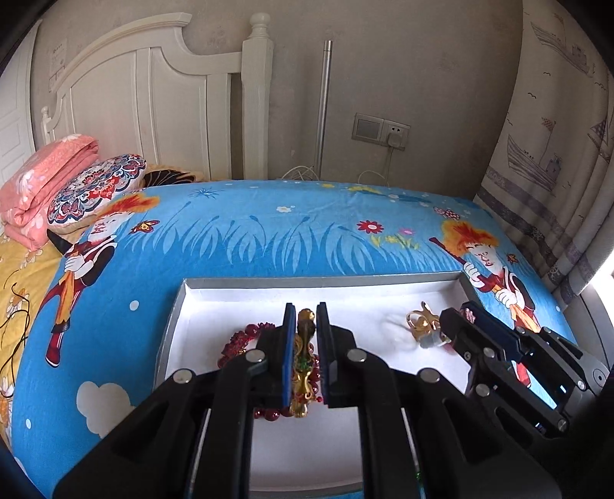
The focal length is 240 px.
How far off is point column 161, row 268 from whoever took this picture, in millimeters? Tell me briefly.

Close to 237 millimeters.

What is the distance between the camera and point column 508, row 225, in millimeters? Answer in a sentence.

It's roughly 402 millimeters from the lens.

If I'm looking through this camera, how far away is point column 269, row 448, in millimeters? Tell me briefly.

120 millimeters from the camera.

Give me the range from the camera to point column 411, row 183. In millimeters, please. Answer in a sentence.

It's about 723 millimeters away.

